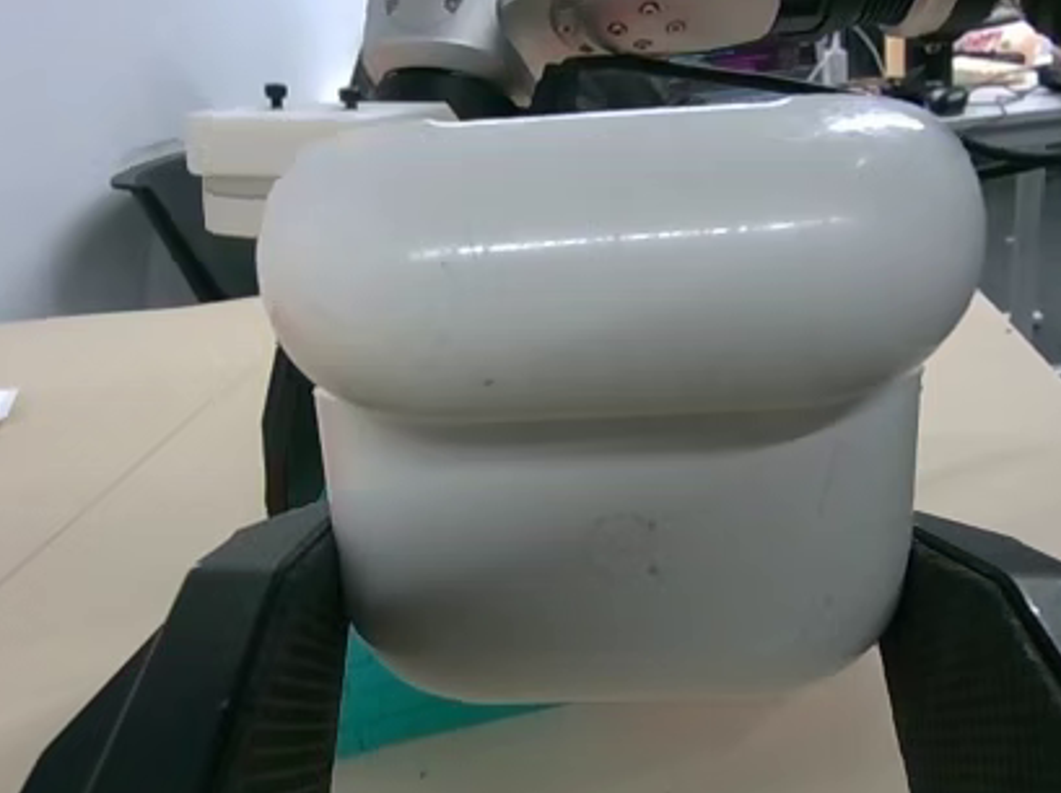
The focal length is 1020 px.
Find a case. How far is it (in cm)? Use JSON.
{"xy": [623, 392], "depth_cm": 7.6}
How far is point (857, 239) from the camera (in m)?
0.072
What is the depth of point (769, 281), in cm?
7.2
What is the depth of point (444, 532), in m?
0.085
